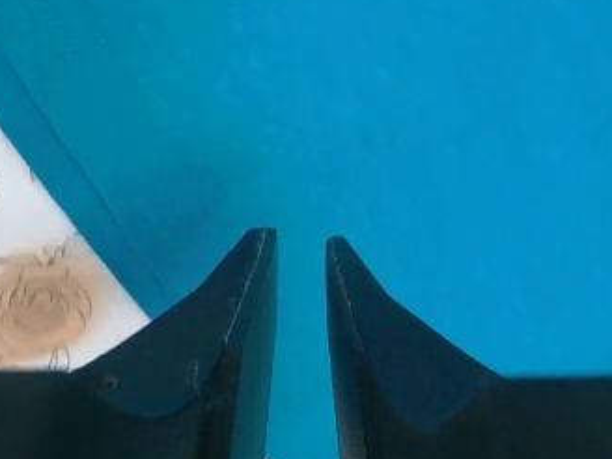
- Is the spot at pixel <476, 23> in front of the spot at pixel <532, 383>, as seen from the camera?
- No.
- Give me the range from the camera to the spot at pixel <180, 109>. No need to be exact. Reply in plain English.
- The camera is separated from the spot at pixel <180, 109> by 172 millimetres.
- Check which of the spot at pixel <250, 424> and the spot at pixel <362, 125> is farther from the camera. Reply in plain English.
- Between the spot at pixel <362, 125> and the spot at pixel <250, 424>, the one that lies farther from the camera is the spot at pixel <362, 125>.
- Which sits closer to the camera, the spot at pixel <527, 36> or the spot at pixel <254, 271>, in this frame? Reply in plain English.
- Looking at the spot at pixel <527, 36> and the spot at pixel <254, 271>, the camera sits closer to the spot at pixel <254, 271>.
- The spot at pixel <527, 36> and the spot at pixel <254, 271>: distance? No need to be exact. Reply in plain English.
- As the crow flies, the spot at pixel <527, 36> to the spot at pixel <254, 271> is 103 millimetres.
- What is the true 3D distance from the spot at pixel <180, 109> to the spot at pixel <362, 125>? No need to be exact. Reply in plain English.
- Measured point to point, the spot at pixel <180, 109> and the spot at pixel <362, 125> are 45 millimetres apart.
